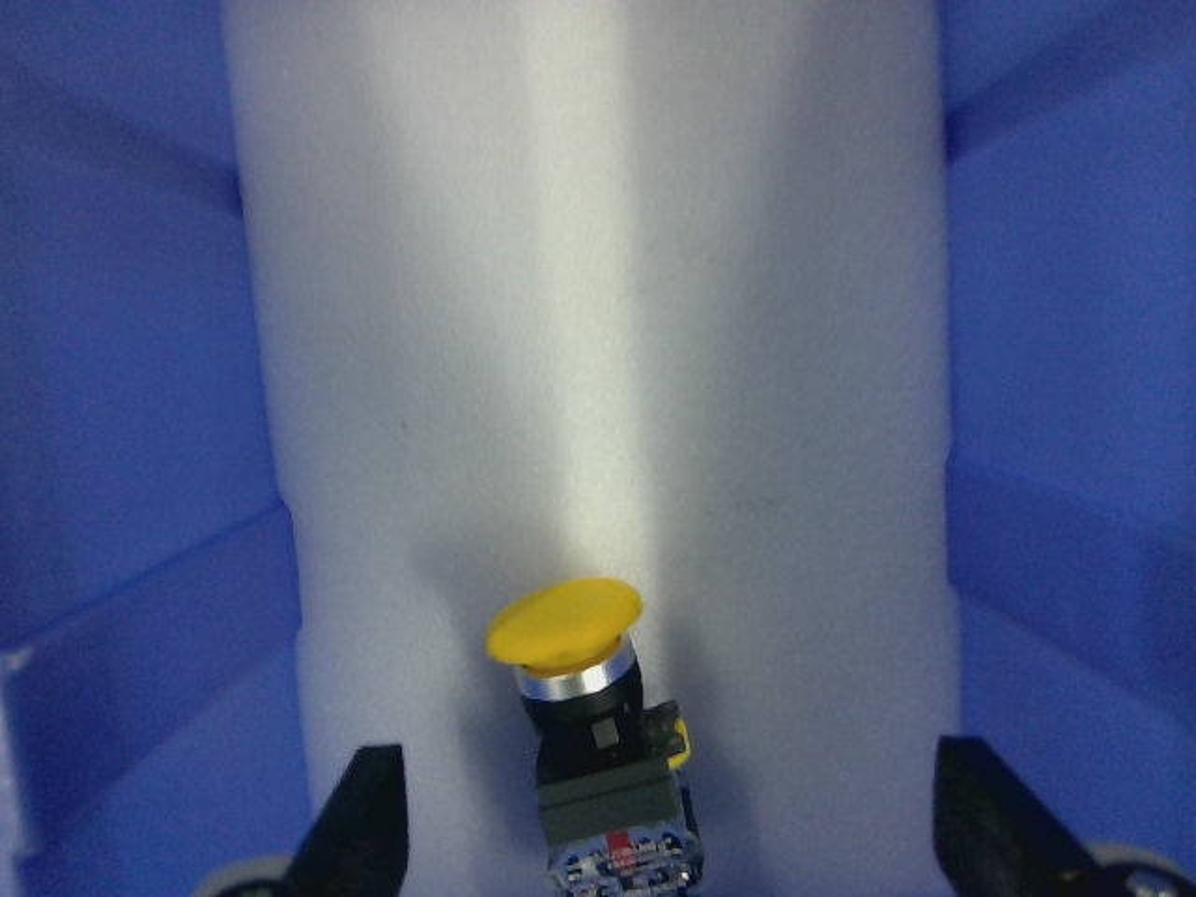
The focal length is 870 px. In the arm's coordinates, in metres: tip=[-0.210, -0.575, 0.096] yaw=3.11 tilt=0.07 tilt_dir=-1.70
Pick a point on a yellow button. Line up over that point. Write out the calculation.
Yellow button: at (570, 636)
Where the gripper would land: (646, 656)
Error right in the picture ≈ -0.018 m
Error up in the picture ≈ 0.012 m
Picture right, in the arm's axes = (cos(yaw), sin(yaw)) = (cos(3.11), sin(3.11)) = (-1.000, 0.032)
Picture up, in the arm's axes = (-sin(yaw), cos(yaw)) = (-0.032, -1.000)
Move = error right × picture right + error up × picture up = -0.018 × (-1.000, 0.032) + 0.012 × (-0.032, -1.000) = (0.018, -0.013) m
New position = tip + move = (-0.210, -0.575) + (0.018, -0.013) = (-0.192, -0.588) m
Length of the move = √(0.018² + (-0.013)²) = 0.022 m
Lined up to begin with (within 0.02 m)? 0.022 ≥ 0.02, so no
